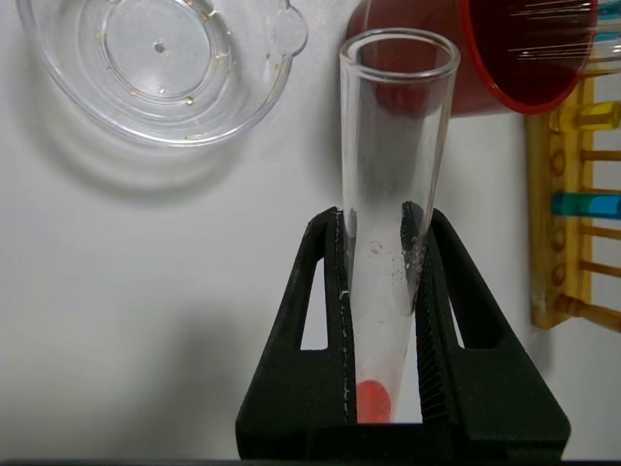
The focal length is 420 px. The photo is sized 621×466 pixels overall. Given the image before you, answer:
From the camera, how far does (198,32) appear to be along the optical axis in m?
0.190

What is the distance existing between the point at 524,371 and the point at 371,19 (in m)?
0.166

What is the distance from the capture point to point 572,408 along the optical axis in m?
0.381

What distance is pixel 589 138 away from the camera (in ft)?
1.002

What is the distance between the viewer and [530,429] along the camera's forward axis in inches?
3.78

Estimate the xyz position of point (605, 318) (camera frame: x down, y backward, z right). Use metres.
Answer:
(0.061, -0.284, 0.212)

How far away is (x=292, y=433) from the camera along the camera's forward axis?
0.336 ft

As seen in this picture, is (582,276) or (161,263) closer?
(161,263)

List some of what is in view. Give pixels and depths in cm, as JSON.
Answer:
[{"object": "container", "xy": [236, 122], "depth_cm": 20.3}]

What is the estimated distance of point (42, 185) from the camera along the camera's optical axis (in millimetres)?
173

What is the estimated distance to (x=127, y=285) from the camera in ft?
0.632

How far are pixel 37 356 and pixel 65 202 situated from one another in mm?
64

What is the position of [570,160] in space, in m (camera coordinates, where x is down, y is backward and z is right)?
(-0.054, -0.300, 0.194)

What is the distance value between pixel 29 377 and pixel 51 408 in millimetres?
17

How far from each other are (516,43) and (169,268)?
197 millimetres

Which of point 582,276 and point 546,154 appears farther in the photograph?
point 582,276

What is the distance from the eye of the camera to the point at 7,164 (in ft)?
0.547

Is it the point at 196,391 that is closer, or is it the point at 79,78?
the point at 79,78
